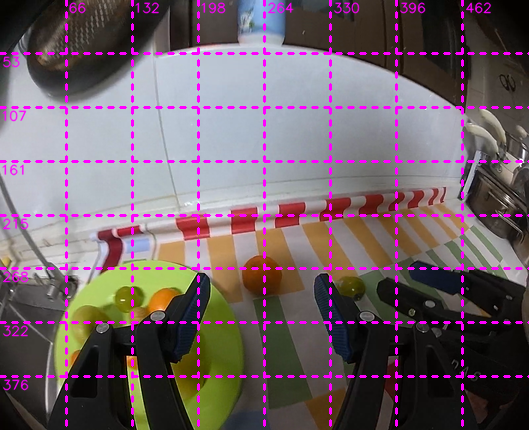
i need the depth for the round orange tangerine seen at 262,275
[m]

Roughly 0.194 m.

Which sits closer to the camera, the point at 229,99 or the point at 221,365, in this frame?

The point at 221,365.

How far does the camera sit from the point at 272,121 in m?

Roughly 0.223 m.

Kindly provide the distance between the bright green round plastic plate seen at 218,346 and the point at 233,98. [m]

Roughly 0.252 m.

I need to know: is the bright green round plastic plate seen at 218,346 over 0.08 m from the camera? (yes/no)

Yes.

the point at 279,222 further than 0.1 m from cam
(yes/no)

Yes.

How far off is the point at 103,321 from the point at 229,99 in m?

Roughly 0.267 m.

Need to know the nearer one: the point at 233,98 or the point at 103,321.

The point at 103,321.

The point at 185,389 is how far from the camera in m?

Roughly 0.101 m.

